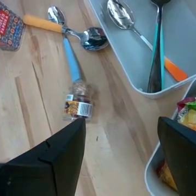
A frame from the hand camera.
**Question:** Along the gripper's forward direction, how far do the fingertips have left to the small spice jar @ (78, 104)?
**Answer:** 130 mm.

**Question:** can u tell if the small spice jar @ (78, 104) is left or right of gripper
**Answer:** Left.

